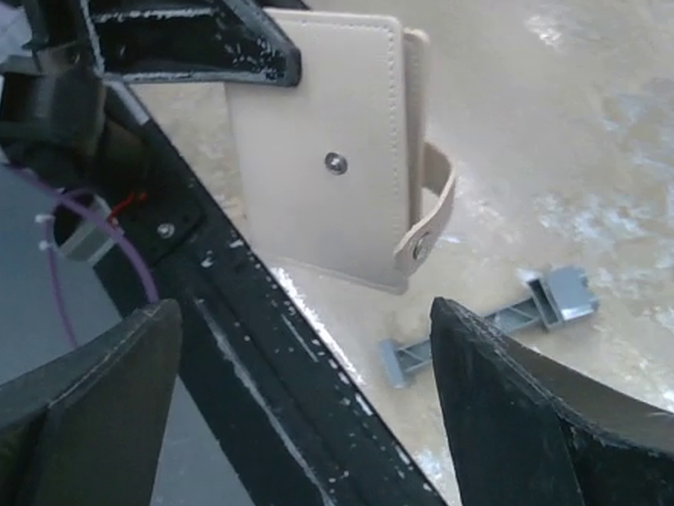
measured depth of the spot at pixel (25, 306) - 55.7 centimetres
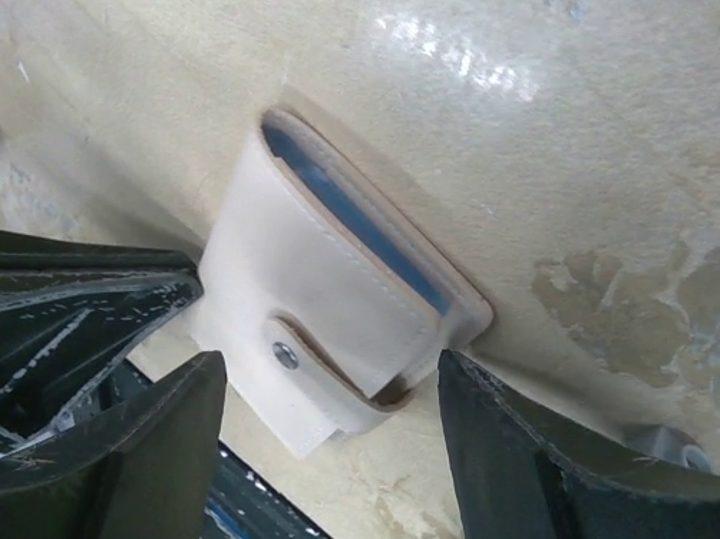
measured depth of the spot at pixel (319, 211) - 14.3 centimetres
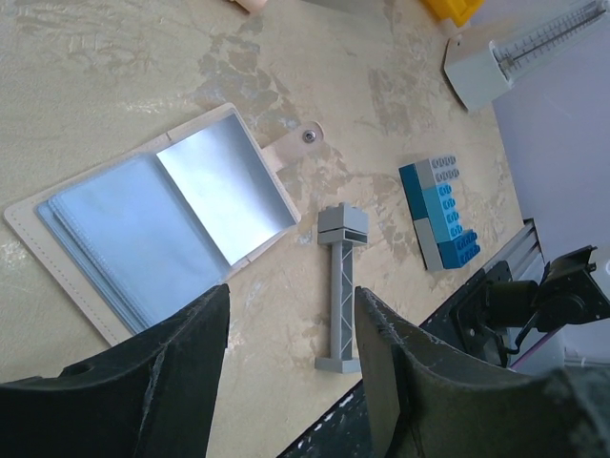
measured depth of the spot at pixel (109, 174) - 20.9 centimetres
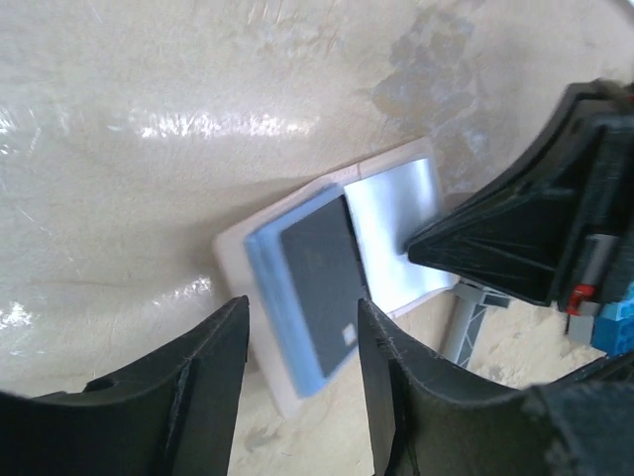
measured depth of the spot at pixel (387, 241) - 23.7 centimetres
